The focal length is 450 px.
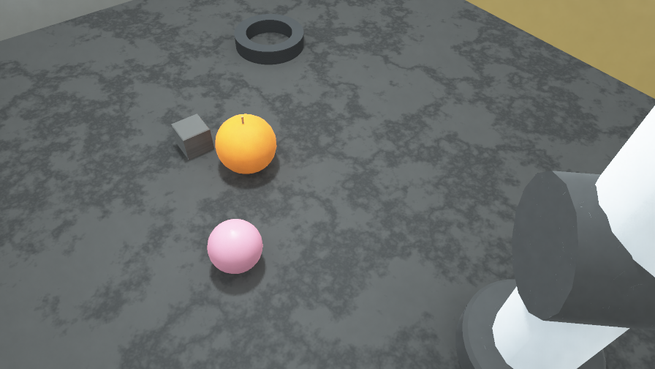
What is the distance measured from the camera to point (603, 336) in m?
0.31

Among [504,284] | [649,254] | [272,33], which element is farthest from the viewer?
[272,33]

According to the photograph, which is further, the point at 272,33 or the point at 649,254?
the point at 272,33

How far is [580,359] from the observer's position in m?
0.35

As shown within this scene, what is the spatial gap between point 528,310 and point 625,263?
0.249ft

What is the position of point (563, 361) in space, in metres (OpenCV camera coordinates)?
(0.183, 0.137, 0.352)

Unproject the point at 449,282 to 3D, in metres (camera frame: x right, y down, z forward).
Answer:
(0.130, 0.105, 0.487)

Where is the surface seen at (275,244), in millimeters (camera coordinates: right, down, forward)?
(-59, 67, 512)

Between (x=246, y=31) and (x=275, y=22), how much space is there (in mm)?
55

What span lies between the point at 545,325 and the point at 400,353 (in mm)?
148

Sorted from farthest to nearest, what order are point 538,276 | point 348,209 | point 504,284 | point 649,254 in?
point 348,209
point 504,284
point 538,276
point 649,254

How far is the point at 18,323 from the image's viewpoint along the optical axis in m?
0.44

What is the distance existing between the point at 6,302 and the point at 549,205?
1.656ft

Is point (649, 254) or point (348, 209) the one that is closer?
point (649, 254)

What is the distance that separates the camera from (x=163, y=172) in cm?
57.6

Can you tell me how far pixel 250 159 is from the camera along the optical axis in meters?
0.54

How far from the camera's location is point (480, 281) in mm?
489

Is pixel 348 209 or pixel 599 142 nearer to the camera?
pixel 348 209

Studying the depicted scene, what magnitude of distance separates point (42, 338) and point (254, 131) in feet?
0.98

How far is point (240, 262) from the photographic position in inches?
17.80

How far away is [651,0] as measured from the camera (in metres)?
2.24

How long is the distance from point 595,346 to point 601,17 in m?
2.28

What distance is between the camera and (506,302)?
40.4 centimetres
